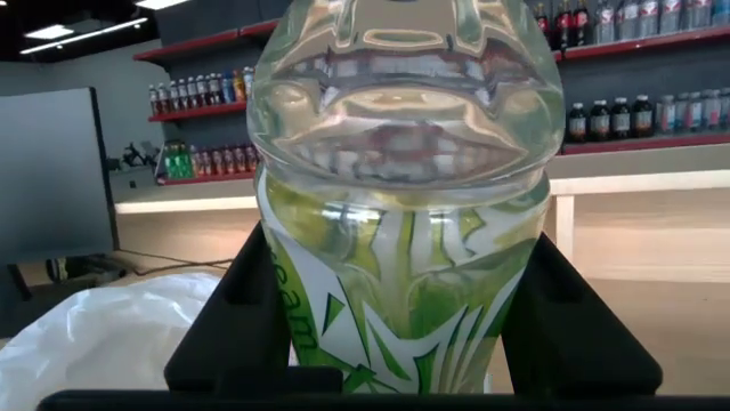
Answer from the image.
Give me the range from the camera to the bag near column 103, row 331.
34.9cm, roughly.
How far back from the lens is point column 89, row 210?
The depth is 64.9cm.
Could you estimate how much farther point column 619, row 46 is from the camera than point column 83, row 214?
Depth difference is 87.0cm.
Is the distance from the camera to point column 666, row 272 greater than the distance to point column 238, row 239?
No.
